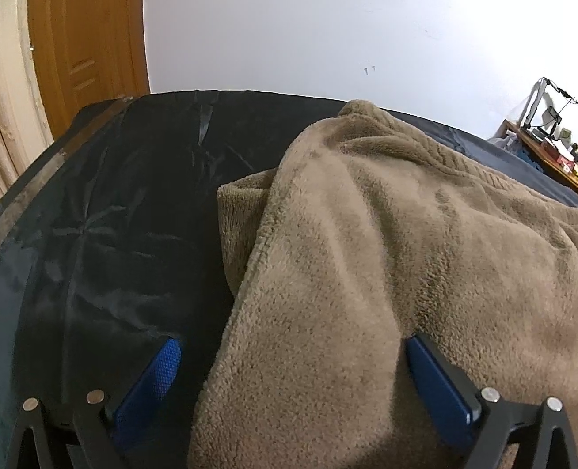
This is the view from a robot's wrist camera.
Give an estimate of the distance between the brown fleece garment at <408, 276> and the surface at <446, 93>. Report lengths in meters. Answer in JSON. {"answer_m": 1.684}
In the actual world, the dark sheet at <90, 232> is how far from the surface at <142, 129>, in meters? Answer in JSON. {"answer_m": 0.163}
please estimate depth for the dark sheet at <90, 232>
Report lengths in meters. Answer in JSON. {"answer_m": 0.161}
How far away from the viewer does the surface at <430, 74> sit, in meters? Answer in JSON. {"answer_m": 1.207}
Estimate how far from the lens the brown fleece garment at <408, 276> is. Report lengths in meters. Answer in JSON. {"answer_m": 0.113}
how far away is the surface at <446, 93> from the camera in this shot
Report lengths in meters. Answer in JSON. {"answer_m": 1.262}
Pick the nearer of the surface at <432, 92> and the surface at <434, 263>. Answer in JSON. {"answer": "surface at <434, 263>"}
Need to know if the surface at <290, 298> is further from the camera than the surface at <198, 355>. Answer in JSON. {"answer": false}
